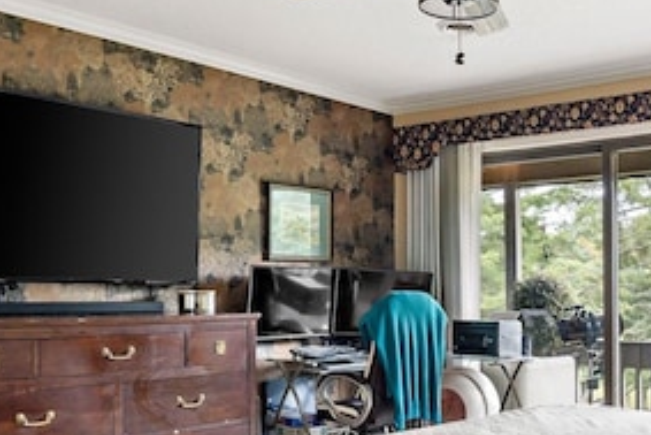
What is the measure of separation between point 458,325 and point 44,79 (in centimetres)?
259

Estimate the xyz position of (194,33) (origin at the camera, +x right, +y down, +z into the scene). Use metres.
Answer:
(-0.66, -0.94, 4.57)

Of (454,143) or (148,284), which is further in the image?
(454,143)

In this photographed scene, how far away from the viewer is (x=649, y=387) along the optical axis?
15.6ft

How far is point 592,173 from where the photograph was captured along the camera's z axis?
517 cm

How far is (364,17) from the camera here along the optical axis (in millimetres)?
4135

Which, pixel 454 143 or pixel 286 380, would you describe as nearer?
pixel 286 380

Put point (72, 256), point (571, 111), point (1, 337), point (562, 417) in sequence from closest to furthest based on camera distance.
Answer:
point (562, 417), point (1, 337), point (72, 256), point (571, 111)

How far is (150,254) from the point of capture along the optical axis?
4.46m

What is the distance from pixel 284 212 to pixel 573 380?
213cm

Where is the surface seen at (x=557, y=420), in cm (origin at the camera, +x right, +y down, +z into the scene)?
(72, 62, 240)

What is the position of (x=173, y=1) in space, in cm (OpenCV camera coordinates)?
(-68, -98, 408)

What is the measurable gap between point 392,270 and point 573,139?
147cm

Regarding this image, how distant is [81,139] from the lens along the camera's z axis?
4254mm

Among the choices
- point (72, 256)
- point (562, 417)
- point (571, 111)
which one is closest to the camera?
point (562, 417)

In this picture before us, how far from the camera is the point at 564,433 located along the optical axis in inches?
87.4

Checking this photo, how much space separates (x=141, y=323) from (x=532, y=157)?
2.91 m

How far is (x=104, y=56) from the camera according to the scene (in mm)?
4533

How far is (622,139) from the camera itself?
497 cm

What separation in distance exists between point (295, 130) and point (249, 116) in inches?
14.6

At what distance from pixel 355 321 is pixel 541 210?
4.89ft

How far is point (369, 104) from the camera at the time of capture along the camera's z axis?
588 centimetres

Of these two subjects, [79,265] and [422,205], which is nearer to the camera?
[79,265]
